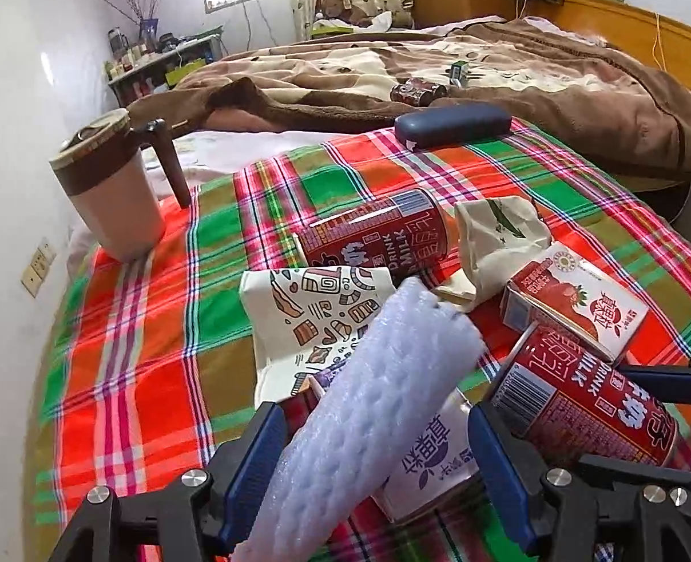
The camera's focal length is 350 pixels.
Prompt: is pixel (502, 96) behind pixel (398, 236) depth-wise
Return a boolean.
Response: True

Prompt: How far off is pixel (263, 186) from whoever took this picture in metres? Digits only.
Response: 0.338

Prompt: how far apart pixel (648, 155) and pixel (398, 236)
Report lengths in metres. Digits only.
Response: 0.885

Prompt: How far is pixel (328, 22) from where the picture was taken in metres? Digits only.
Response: 1.927

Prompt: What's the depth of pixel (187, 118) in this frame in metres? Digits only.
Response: 0.686

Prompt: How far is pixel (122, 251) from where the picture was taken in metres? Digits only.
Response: 0.293

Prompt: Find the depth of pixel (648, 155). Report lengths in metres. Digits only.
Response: 0.599

